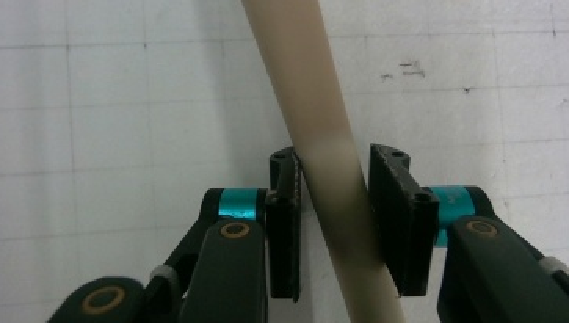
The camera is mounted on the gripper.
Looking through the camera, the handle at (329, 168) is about 8 centimetres away.
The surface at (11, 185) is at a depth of 11 centimetres.
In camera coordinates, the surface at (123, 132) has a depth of 11 centimetres.
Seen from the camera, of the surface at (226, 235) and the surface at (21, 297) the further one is the surface at (21, 297).
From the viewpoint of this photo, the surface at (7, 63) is 11 centimetres away.
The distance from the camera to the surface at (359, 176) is 8 centimetres.
